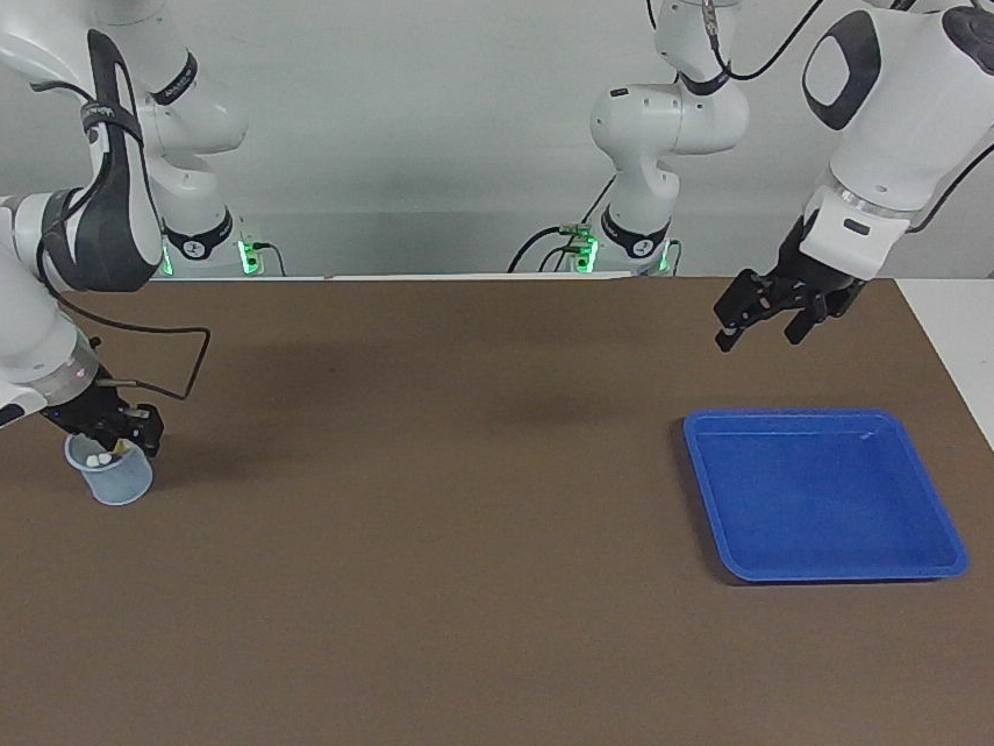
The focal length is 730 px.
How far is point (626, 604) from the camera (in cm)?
91.7
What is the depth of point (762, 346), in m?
1.164
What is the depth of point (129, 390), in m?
1.091
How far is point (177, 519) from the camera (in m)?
0.973
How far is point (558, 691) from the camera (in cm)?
85.2
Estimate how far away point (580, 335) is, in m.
1.174
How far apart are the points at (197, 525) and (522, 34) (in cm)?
122.9
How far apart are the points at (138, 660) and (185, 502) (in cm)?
21.5
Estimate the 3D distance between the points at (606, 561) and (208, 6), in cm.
133.5
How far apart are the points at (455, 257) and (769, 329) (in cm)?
103.8
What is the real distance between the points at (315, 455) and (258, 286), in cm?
35.6
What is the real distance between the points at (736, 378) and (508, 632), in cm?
54.6
